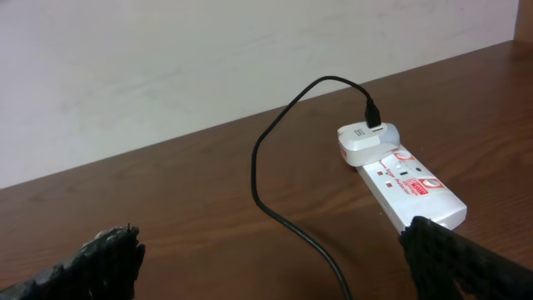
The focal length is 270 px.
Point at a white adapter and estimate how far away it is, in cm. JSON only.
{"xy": [411, 194], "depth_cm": 26.6}
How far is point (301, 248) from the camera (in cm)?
27.9
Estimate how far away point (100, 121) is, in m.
0.601
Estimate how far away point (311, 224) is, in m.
0.300
